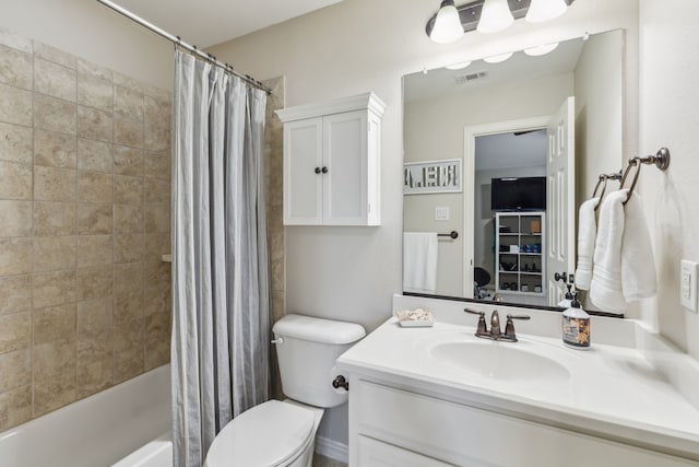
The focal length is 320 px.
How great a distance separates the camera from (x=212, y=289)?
4.63ft

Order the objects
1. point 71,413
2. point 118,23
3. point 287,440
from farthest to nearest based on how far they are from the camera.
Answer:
point 118,23
point 71,413
point 287,440

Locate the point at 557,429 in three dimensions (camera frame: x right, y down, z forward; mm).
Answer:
(510, 479, 790)

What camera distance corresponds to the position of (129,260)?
179 cm

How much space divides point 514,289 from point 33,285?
6.82 feet

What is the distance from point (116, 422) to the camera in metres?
1.64

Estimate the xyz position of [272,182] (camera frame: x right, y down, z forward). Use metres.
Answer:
(-0.45, -0.30, 1.86)

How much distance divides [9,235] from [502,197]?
2.07 metres

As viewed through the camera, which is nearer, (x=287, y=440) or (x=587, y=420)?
(x=587, y=420)

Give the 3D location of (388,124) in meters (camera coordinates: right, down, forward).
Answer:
(0.19, -0.53, 1.55)

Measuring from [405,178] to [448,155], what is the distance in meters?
0.21

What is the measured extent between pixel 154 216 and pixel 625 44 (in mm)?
2366

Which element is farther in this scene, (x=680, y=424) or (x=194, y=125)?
(x=194, y=125)

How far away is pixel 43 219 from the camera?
1.45 meters

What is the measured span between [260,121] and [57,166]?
948mm

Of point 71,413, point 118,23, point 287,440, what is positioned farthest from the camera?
point 118,23

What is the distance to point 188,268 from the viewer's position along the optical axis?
1.29m

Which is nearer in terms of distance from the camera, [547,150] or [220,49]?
[547,150]

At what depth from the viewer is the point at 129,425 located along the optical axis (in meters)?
1.68

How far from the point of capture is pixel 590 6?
1.20 meters

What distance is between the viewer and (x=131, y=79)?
1811 millimetres

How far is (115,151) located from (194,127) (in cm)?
71

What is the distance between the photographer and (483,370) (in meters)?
1.17
